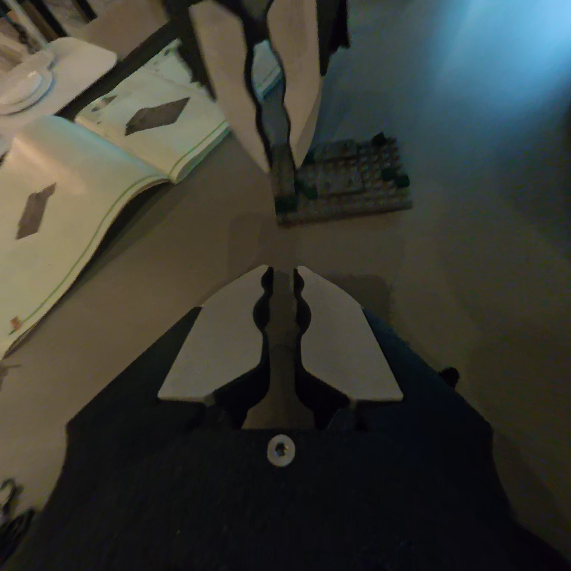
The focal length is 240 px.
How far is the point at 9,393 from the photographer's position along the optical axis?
0.555 feet

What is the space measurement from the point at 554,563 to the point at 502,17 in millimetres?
400

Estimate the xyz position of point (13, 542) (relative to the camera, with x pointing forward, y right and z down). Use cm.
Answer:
(13.2, -15.0, 14.1)

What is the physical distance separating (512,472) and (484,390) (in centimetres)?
3.6

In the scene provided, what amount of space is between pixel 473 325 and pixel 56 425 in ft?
0.88

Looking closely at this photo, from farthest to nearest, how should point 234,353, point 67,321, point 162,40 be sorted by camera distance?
point 162,40
point 67,321
point 234,353

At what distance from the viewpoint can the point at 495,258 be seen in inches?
5.92

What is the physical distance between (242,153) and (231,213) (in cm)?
6.5

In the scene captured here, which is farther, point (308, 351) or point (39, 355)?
point (39, 355)

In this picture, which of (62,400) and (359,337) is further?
(62,400)

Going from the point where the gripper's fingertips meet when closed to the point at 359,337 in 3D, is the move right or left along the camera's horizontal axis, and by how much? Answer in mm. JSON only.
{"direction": "right", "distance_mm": 26}

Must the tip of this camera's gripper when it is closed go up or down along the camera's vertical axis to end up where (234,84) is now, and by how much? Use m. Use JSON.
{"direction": "up", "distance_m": 0.114}

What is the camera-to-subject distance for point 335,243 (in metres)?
0.17

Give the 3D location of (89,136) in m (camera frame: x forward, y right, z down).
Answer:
(0.242, -0.197, -0.151)

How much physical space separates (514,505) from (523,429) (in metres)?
0.03

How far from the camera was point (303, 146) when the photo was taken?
17.0cm

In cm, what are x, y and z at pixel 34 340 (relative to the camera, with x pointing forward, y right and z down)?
(18.2, -19.1, 4.2)

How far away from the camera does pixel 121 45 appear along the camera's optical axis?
1.075 feet

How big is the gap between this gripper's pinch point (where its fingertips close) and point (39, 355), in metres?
0.19

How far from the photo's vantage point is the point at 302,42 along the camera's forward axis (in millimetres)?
132

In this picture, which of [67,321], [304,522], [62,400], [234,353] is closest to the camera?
[304,522]

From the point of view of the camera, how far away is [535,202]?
0.521 ft

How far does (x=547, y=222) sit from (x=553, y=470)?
0.14 m

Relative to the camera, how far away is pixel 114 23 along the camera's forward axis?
0.35 metres

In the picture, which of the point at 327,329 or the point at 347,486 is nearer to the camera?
the point at 347,486

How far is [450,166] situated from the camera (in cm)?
17.9

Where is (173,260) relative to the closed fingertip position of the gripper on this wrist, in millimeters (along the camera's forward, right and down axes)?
(45, -87, -11)
